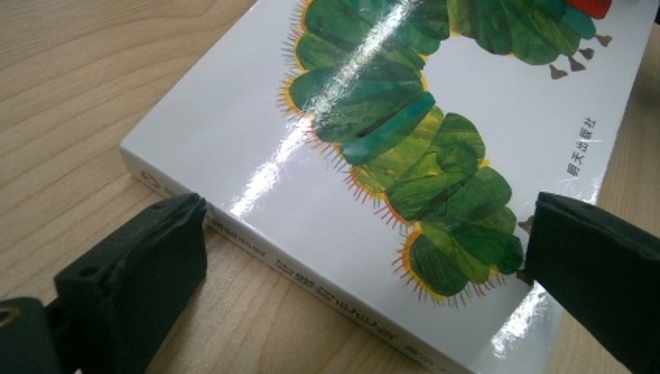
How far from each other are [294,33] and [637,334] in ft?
0.366

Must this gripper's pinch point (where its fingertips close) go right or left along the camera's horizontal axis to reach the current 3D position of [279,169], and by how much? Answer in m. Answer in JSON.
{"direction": "left", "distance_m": 0.023}

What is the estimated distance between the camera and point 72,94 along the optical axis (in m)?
0.115

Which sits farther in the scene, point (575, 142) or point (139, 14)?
point (139, 14)

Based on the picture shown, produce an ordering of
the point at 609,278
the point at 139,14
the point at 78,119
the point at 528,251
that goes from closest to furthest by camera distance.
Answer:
1. the point at 609,278
2. the point at 528,251
3. the point at 78,119
4. the point at 139,14

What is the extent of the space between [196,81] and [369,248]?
0.216ft

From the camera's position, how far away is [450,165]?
98mm

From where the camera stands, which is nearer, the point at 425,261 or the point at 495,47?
the point at 425,261

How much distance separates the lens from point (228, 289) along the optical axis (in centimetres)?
9.6

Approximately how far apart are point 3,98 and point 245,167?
8.8 centimetres

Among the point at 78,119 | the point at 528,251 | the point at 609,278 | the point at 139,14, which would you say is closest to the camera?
the point at 609,278

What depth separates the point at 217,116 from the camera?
9.1 cm

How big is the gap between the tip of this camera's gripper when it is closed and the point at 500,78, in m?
0.067

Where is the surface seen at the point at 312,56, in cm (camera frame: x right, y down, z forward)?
(-0.6, -4.0, 10.4)

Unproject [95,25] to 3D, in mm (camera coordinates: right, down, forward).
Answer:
(-93, -64, 133)

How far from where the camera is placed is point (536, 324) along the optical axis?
0.281 feet

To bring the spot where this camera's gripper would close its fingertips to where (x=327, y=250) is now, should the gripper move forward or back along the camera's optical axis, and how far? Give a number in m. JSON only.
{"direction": "back", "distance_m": 0.022}

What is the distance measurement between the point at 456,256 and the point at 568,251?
2.5 centimetres

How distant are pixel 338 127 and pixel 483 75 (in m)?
0.058

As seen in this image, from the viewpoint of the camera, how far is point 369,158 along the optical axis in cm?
9.4

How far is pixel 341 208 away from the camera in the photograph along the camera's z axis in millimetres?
88

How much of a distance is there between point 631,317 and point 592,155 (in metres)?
0.064

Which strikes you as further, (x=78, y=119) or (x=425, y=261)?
(x=78, y=119)

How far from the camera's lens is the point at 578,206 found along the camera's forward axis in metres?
0.079

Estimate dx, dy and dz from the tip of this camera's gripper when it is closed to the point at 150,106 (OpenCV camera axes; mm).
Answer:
(-74, -36, 7)

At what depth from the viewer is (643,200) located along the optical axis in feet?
0.575

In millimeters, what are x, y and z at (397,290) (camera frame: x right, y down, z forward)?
(17, 26, 86)
